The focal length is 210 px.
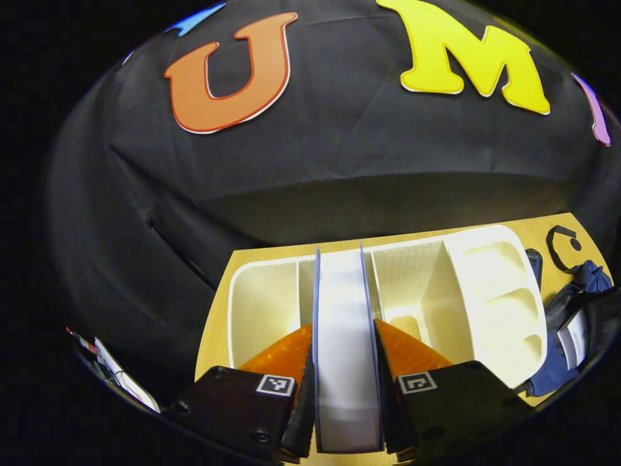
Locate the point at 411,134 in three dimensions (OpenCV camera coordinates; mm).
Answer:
(160, -192, 277)

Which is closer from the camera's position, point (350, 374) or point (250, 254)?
point (350, 374)

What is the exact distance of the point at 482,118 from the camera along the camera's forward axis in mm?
209

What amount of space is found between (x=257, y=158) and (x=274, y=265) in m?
0.25

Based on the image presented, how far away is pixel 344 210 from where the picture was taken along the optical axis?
408 mm

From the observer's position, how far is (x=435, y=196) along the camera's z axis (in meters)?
0.34

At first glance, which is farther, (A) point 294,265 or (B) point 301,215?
(B) point 301,215

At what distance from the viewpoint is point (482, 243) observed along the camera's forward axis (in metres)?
0.17

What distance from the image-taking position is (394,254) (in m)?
0.20

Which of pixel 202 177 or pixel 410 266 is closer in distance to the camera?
pixel 410 266

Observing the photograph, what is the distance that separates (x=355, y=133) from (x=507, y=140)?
0.31 m

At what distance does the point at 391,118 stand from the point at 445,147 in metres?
0.11

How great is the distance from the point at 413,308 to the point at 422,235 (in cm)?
21.2

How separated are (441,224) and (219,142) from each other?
511mm

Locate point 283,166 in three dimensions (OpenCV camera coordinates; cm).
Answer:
(-5.5, -13.9, 36.1)

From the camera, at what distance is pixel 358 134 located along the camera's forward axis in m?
0.30

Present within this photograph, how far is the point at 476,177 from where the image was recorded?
0.938ft

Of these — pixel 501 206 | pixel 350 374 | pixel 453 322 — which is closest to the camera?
pixel 350 374

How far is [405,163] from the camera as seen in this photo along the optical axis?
1.024 feet

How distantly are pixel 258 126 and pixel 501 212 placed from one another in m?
0.58

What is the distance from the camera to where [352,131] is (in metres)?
0.30

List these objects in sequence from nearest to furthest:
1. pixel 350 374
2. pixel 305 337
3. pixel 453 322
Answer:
pixel 350 374 < pixel 305 337 < pixel 453 322

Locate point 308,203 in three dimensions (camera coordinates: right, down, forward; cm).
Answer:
(-0.4, -6.7, 40.9)
